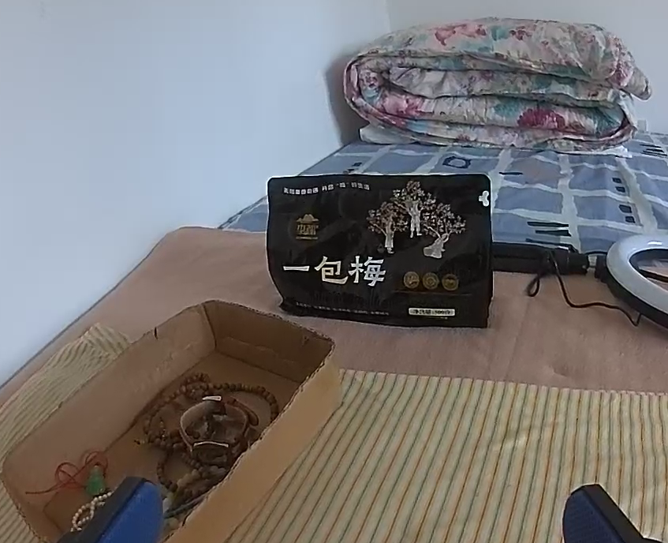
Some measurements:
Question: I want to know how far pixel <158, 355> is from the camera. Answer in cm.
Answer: About 43.3 cm.

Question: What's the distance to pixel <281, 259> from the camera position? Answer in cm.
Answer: About 52.5 cm.

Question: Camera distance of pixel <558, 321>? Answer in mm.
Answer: About 467 mm.

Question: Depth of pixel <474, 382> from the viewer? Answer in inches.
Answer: About 15.6 in.

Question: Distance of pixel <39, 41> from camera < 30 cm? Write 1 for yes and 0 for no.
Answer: 0

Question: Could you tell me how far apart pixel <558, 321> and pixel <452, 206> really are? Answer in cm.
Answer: About 16.6 cm.

